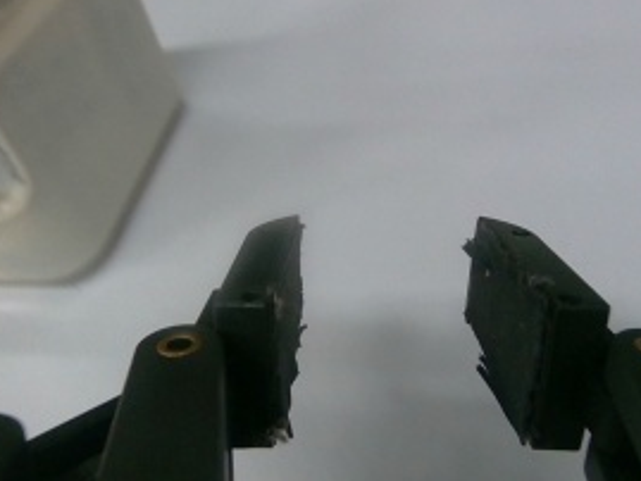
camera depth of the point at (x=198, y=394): 61 mm
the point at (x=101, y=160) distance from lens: 218 mm
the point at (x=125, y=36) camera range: 228 mm
